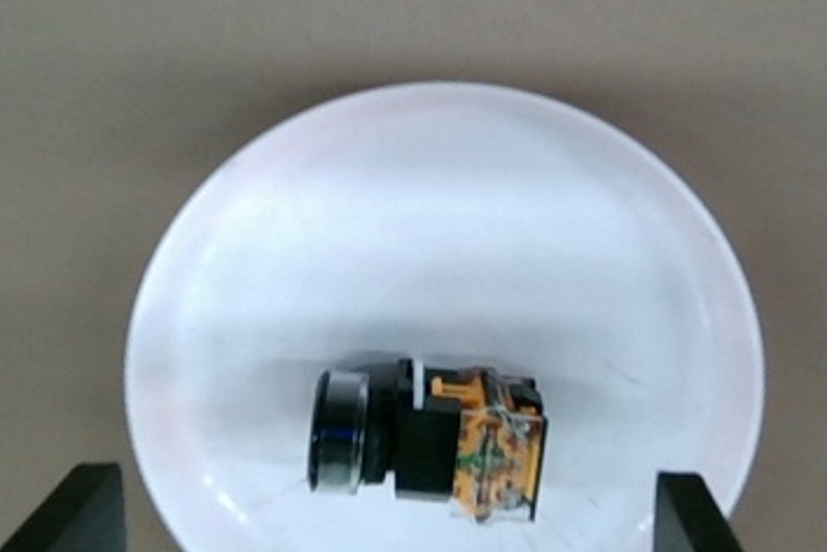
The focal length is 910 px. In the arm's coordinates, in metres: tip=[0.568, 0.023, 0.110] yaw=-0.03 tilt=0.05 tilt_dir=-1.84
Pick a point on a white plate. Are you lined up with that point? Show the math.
White plate: at (438, 223)
Going straight down, the gripper lands at: (421, 298)
Offset right in the picture ≈ 0.005 m
Offset up in the picture ≈ 0.024 m
Picture right, in the arm's axes = (cos(yaw), sin(yaw)) = (cos(-0.03), sin(-0.03)) = (1.000, -0.030)
Picture up, in the arm's axes = (-sin(yaw), cos(yaw)) = (0.030, 1.000)
Move = offset right × picture right + offset up × picture up = 0.005 × (1.000, -0.030) + 0.024 × (0.030, 1.000) = (0.006, 0.024) m
Target = tip + move = (0.568, 0.023) + (0.006, 0.024) = (0.574, 0.047) m
Length of the move = √(0.006² + 0.024²) = 0.025 m
Lined up (within 0.02 m)? 0.025 ≥ 0.02, so no
